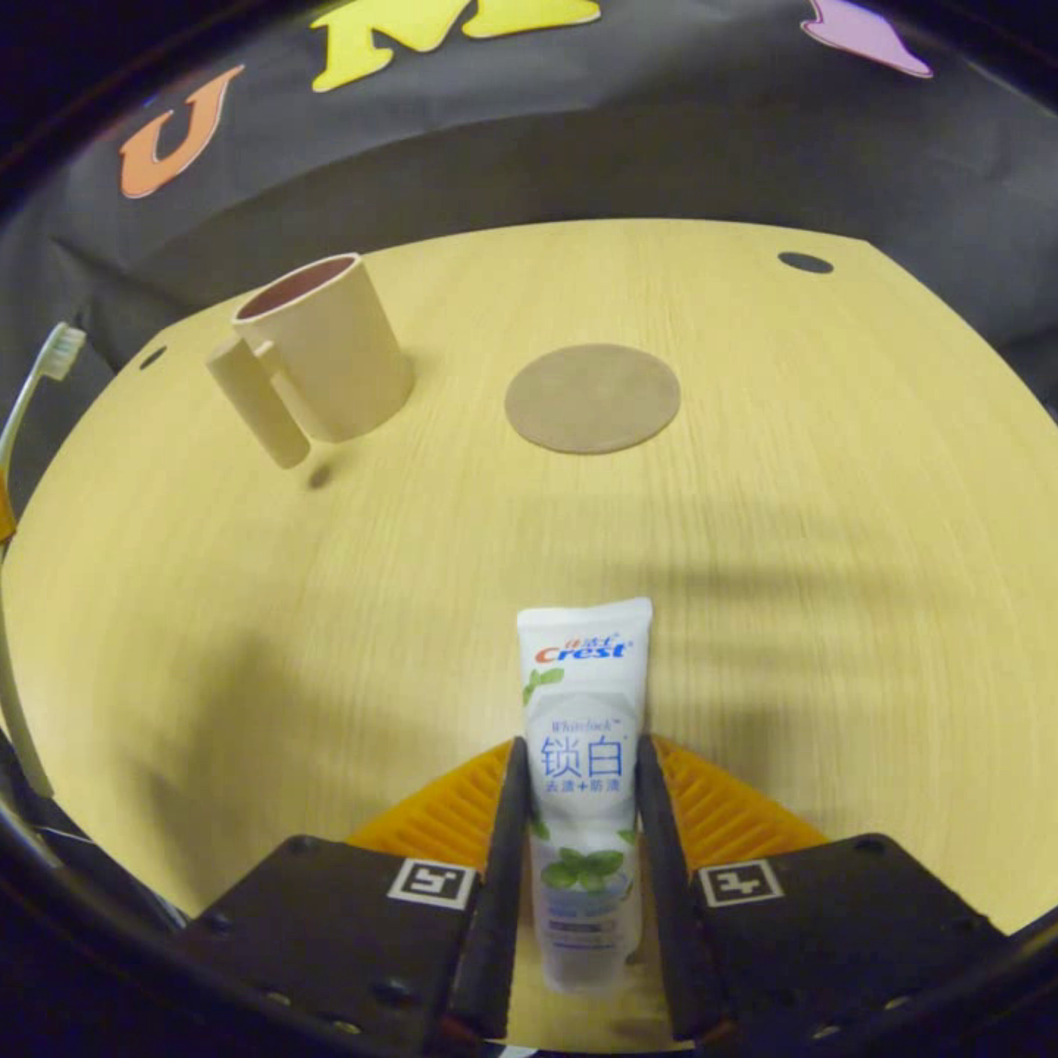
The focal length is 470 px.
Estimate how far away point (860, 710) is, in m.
0.142
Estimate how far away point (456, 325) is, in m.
0.291
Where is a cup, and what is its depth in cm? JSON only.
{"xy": [310, 372], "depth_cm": 19.1}
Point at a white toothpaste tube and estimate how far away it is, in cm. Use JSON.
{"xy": [584, 644], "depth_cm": 15.4}
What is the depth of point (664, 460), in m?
0.210
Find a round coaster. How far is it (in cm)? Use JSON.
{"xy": [591, 401], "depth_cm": 23.4}
